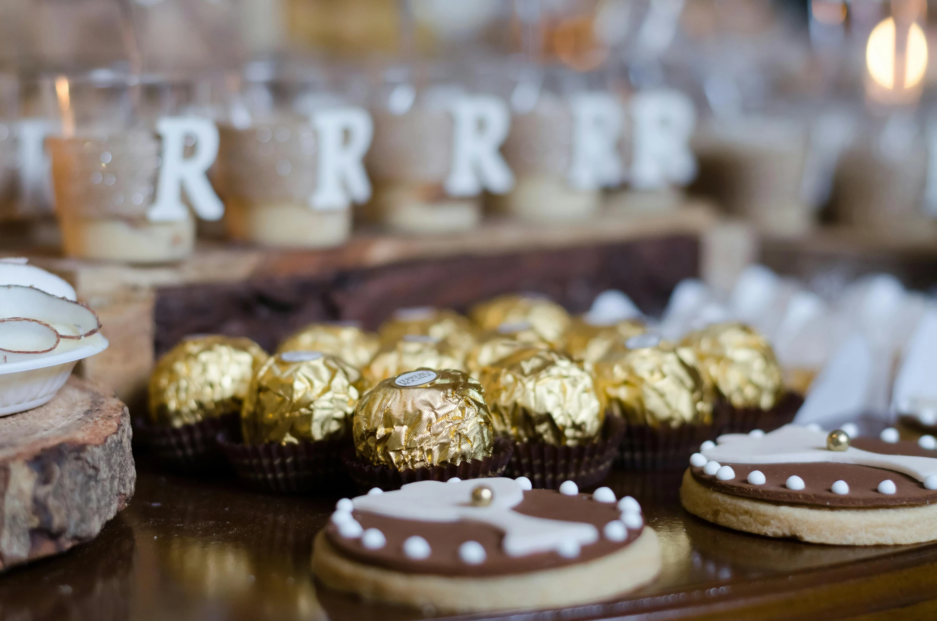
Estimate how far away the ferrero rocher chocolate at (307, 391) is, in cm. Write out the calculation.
Edges: (244, 398), (358, 398)
Actual size: about 2.5 cm
Size in the image = 358 - 244 = 114 px
Focal length: about 2700 px
Distance from the camera = focal length * actual size / size in the image = 2700 * 2.5 / 114 = 59.2 cm
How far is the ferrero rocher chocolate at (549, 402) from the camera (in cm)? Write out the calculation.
Edges: (485, 396), (604, 396)
Actual size: about 2.6 cm
Size in the image = 604 - 485 = 119 px
Distance from the camera = focal length * actual size / size in the image = 2700 * 2.6 / 119 = 59.0 cm
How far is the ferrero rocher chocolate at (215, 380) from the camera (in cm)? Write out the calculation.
Edges: (151, 419), (267, 354)
Actual size: about 2.9 cm
Size in the image = sqrt((267 - 151)^2 + (419 - 354)^2) = 133 px
Distance from the camera = focal length * actual size / size in the image = 2700 * 2.9 / 133 = 58.9 cm
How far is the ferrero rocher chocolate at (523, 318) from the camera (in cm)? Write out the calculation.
Edges: (474, 306), (569, 325)
Actual size: about 2.4 cm
Size in the image = sqrt((569 - 474)^2 + (325 - 306)^2) = 97 px
Distance from the camera = focal length * actual size / size in the image = 2700 * 2.4 / 97 = 66.8 cm
